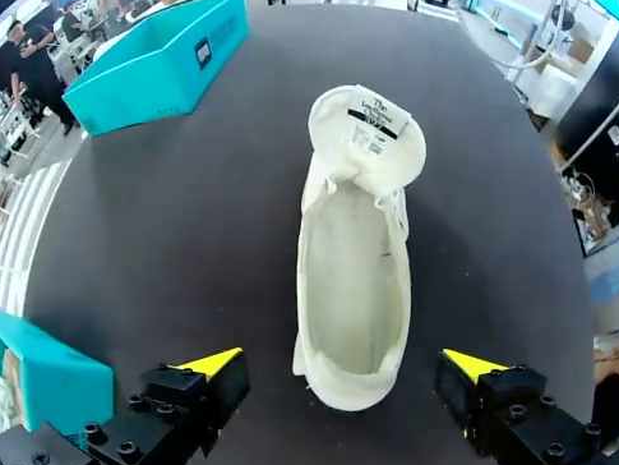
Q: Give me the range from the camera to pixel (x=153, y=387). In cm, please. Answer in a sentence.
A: Pixel (x=153, y=387) has a depth from the camera of 6.2 cm.
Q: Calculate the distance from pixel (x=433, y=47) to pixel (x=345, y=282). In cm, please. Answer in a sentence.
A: A string stretched from pixel (x=433, y=47) to pixel (x=345, y=282) would measure 62.5 cm.
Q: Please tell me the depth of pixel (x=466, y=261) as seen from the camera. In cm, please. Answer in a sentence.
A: In this image, the depth of pixel (x=466, y=261) is roughly 26.5 cm.
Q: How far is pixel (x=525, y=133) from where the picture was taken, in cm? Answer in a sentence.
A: The distance from the camera to pixel (x=525, y=133) comes out to 35.8 cm.
